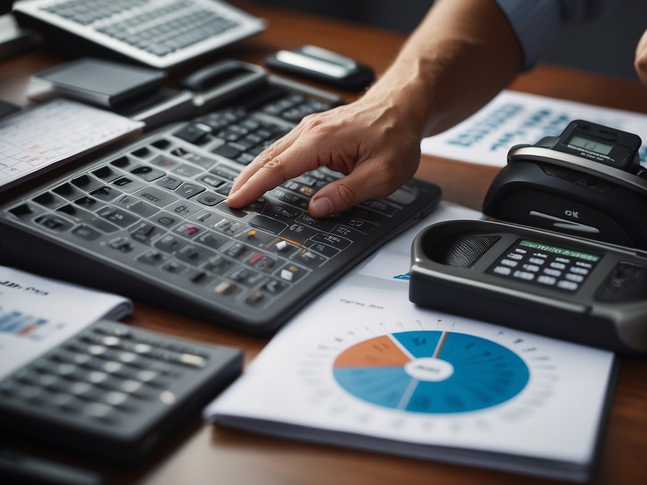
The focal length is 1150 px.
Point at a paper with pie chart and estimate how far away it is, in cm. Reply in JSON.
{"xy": [422, 379], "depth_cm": 70.5}
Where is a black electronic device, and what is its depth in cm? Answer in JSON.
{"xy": [193, 226], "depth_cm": 81.0}
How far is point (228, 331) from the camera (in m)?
0.75
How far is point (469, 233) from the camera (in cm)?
81.3
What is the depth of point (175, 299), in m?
0.76
